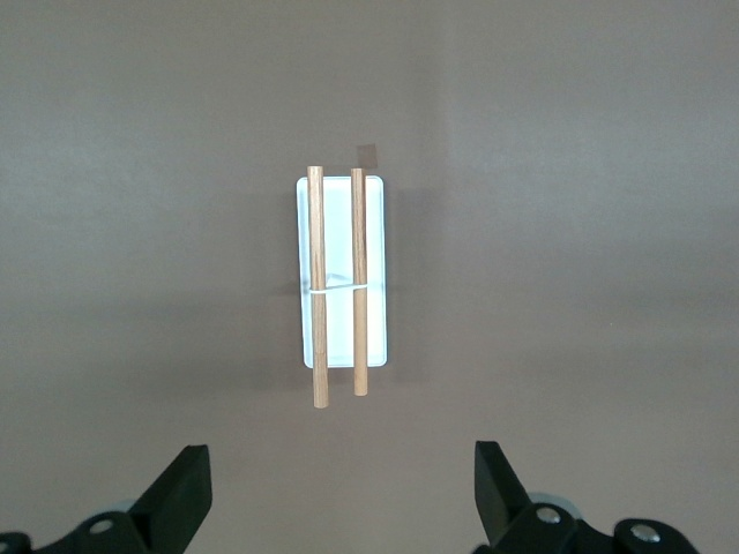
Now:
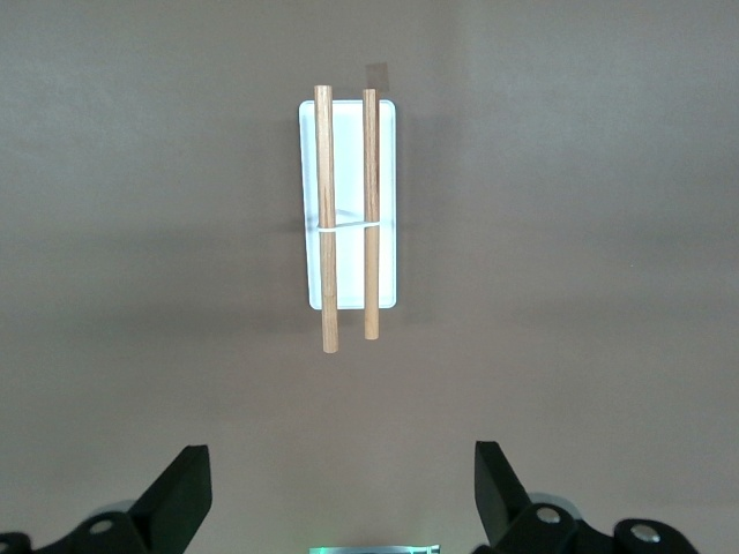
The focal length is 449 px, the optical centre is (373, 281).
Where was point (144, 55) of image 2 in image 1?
[162, 140]
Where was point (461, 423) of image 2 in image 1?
[454, 482]
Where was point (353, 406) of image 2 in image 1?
[346, 465]
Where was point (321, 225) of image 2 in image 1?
[312, 288]
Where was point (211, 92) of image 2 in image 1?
[219, 171]
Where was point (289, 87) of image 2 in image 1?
[288, 165]
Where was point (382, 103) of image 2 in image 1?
[370, 179]
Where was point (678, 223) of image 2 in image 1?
[651, 284]
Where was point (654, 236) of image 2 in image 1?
[630, 296]
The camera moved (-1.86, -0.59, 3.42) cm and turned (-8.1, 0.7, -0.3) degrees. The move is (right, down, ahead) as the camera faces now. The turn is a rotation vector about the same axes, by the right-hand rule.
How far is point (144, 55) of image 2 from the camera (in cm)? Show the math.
Same point in image 1: (162, 140)
Lens distortion: small
Without the rotation = (162, 140) rotated by (8.1, -0.7, 0.3) degrees = (144, 64)
Shift in y = 64 - 55 = 9 px, too small to triangulate
Depth by eye ≈ 47.2 cm
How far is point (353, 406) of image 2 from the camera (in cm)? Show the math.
Same point in image 1: (346, 465)
Lens distortion: small
Without the rotation = (346, 465) rotated by (8.1, -0.7, 0.3) degrees = (341, 394)
Shift in x = 341 - 353 = -12 px
Pixels from centre = 341 - 373 = -32 px
Depth = (focal length · move right - pixels from centre · move ahead) / shift = (449 · (-1.86) - (-32) · 3.42) / (-12) = (-835.14 - (-109.44)) / (-12) = -725.7 / (-12) = 60.5 cm
